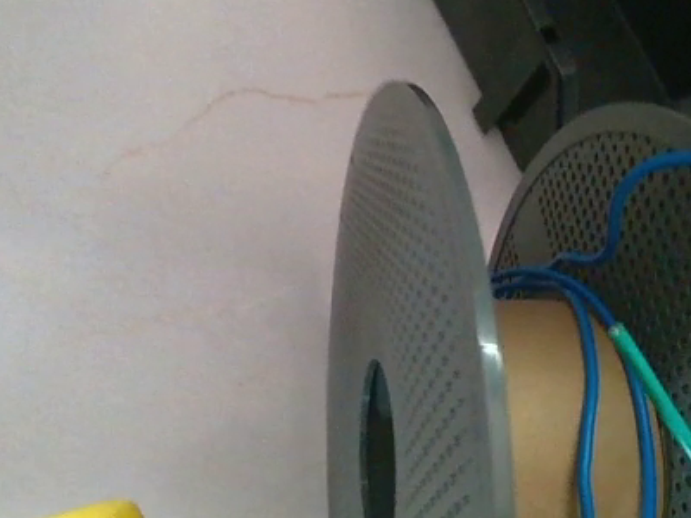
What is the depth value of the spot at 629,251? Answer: 164 mm
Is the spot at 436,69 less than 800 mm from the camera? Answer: yes
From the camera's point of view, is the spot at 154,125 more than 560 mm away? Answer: no
